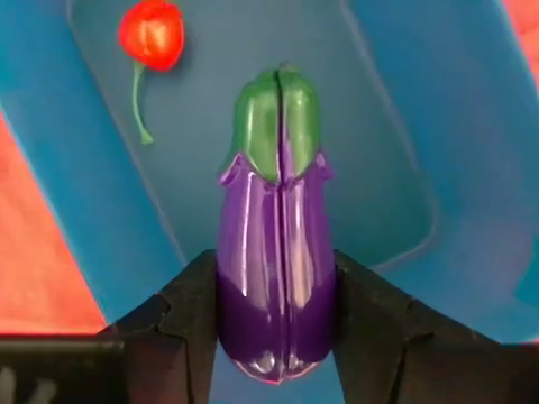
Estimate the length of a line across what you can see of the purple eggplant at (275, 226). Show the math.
Actual size: about 2.6 cm
Edges: (220, 226), (327, 226)
Apparent size = 327 - 220 = 107 px
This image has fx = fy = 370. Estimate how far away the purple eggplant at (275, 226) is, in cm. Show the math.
Depth = focal length * actual size / apparent size = 370 * 2.6 / 107 = 9.0 cm
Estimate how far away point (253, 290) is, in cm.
8.4
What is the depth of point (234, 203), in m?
0.09
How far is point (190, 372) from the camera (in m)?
0.07
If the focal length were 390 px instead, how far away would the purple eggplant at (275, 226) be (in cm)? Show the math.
Depth = focal length * actual size / apparent size = 390 * 2.6 / 107 = 9.5 cm
